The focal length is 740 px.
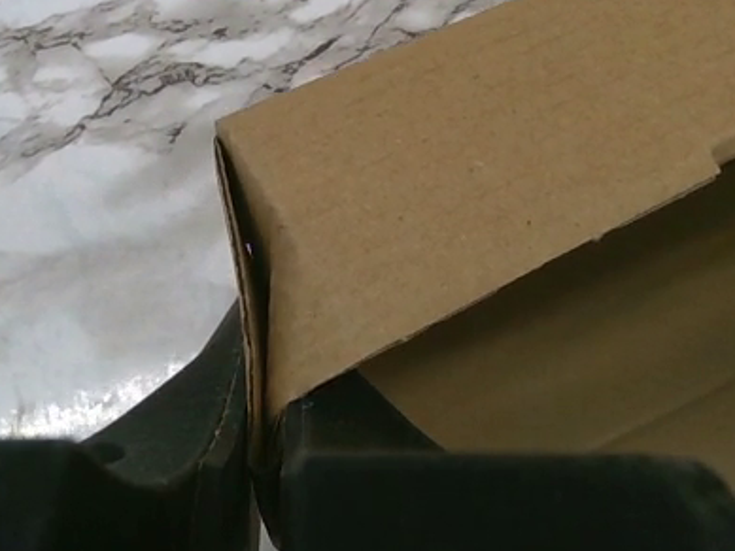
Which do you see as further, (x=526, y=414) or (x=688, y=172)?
(x=526, y=414)

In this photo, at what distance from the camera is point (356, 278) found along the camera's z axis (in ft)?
0.31

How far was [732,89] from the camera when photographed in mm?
108

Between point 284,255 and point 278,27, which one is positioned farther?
point 278,27

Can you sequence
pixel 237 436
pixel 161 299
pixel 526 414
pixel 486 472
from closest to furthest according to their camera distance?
pixel 486 472 < pixel 237 436 < pixel 526 414 < pixel 161 299

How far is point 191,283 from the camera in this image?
21.4 cm

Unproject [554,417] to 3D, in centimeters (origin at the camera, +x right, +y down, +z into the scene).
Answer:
(4.5, 3.4, 18.7)

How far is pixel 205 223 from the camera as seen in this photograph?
21.7 cm

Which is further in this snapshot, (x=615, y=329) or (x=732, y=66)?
(x=615, y=329)

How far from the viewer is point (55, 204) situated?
0.712ft

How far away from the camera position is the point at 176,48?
22.7 centimetres

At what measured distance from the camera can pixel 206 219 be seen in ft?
0.71

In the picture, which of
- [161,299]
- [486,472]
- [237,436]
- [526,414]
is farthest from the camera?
[161,299]

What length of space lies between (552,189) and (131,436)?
2.41 inches

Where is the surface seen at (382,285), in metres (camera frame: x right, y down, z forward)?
(0.002, 0.001, 0.094)

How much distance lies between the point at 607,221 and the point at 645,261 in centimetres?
10.8

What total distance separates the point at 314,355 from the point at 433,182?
0.03 meters

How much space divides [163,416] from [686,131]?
0.08 meters

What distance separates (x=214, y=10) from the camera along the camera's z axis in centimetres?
23.0

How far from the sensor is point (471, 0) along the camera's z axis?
23.2 centimetres

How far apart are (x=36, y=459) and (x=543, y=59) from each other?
0.330 feet

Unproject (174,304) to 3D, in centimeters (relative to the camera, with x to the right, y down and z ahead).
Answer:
(-5.6, 0.8, 21.3)

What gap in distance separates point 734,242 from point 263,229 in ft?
0.48
